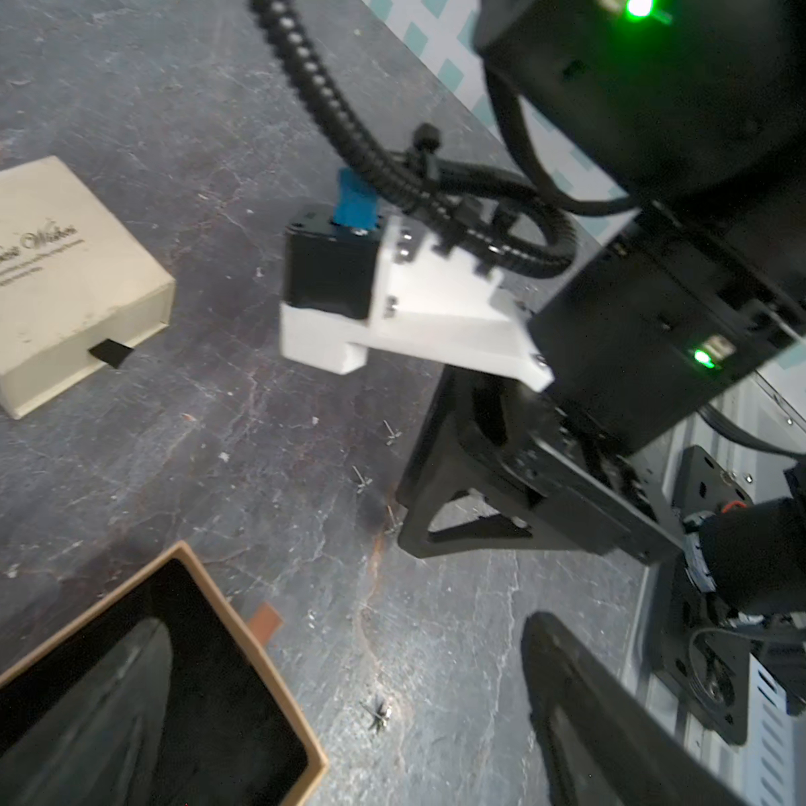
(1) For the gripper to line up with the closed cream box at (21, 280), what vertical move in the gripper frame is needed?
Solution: up: 4.5 cm
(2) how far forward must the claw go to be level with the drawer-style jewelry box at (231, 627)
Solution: ~4.7 cm
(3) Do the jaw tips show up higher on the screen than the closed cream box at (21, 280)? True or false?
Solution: false
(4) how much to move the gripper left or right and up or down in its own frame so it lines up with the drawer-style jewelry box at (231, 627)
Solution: left: 4.1 cm / down: 5.7 cm
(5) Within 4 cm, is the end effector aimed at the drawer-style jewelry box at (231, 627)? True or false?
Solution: false
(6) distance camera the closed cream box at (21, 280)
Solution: ~17.6 cm
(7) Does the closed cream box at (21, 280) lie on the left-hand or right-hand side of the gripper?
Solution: left
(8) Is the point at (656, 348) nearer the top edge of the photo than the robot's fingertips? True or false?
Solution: true
